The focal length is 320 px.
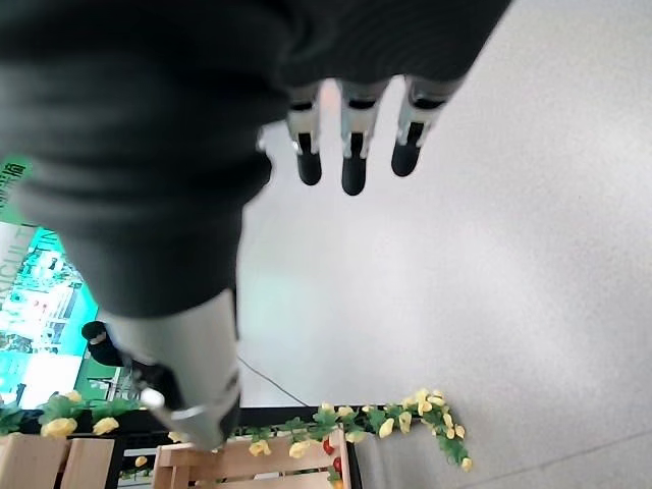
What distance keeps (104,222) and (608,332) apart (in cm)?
83.4

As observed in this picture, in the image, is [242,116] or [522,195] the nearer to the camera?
[242,116]

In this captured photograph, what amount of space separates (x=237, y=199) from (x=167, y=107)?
22 millimetres

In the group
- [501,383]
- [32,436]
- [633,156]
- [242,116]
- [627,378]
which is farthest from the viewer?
[501,383]

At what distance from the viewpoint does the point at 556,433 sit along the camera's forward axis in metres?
0.646

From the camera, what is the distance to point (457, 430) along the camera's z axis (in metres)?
0.808

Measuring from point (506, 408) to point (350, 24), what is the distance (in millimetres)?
897

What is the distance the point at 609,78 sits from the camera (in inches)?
26.74

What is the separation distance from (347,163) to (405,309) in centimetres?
99.3

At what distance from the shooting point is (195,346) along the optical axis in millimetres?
85

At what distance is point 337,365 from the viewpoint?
139.1 cm

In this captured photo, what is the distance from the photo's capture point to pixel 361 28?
0.228 ft

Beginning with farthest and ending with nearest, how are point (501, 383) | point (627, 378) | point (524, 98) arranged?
1. point (524, 98)
2. point (501, 383)
3. point (627, 378)

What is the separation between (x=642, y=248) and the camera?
0.591 m

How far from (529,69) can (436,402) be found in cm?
89.9

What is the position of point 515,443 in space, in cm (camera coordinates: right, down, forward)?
(45.2, 40.5, 70.8)

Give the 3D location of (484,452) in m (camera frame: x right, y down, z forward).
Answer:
(0.412, 0.458, 0.764)

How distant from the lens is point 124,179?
0.059m

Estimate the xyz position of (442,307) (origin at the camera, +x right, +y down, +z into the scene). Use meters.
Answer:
(0.394, 0.141, 0.962)

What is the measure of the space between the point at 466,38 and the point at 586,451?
82.3 centimetres

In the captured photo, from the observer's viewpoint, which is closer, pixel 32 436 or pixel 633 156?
pixel 32 436

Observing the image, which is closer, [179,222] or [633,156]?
[179,222]

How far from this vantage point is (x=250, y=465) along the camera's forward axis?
0.876 meters
